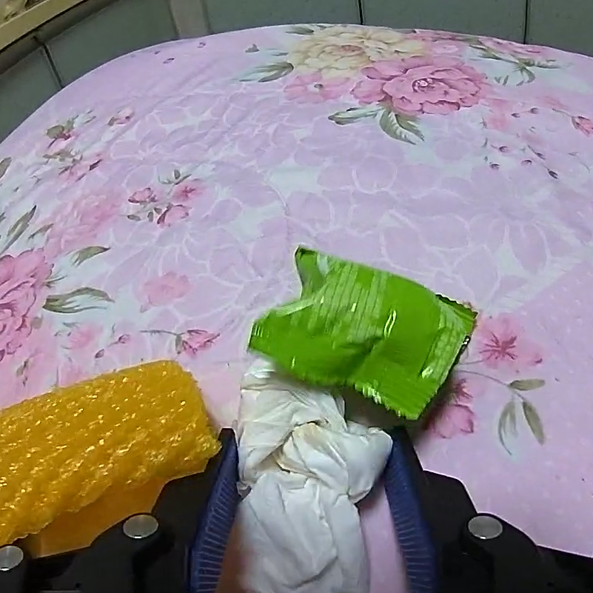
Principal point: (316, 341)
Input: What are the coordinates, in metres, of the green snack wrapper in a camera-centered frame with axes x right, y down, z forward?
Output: (0.014, 0.000, 0.106)
